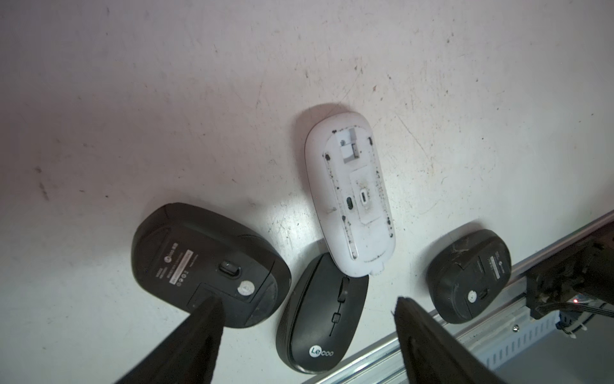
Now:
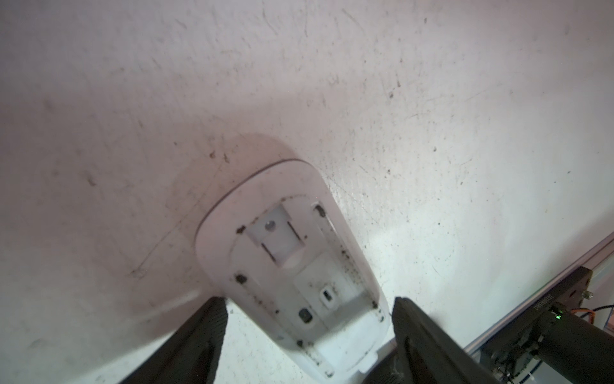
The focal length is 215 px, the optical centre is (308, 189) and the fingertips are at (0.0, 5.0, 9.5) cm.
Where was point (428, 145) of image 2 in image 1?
[472, 76]
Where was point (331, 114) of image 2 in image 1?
[414, 49]
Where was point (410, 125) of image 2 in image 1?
[460, 61]
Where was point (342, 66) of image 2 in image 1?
[420, 22]
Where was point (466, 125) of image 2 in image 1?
[499, 65]
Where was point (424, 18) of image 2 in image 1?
out of view
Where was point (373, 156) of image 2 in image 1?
[437, 79]
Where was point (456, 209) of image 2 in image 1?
[494, 129]
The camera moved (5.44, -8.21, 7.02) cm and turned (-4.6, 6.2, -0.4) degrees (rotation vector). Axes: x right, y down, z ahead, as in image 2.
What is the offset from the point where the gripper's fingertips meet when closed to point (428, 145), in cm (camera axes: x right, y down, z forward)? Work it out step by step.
Match in image 1: (472, 76)
Lens distortion: small, but non-square pixels can throw off triangulation
Depth by eye ≈ 12.1 cm
Right of the camera ≈ 6.8 cm
Down from the camera ≈ -2.3 cm
From the fingertips = (right, down, depth) - fingertips = (6.8, -2.3, 12.1) - (0.0, 5.0, 9.5) = (6.8, -7.3, 2.6) cm
Between the fingers? no
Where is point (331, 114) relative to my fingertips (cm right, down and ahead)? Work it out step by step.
Match in image 1: (414, 49)
Lens distortion: small, but non-square pixels can throw off triangulation
Depth by eye ≈ 9.4 cm
Right of the camera ≈ 1.0 cm
Down from the camera ≈ -3.1 cm
From the fingertips = (right, down, depth) - fingertips = (1.0, -3.1, 9.4) - (0.0, 5.0, 9.5) = (1.0, -8.1, -0.1) cm
Between the fingers? no
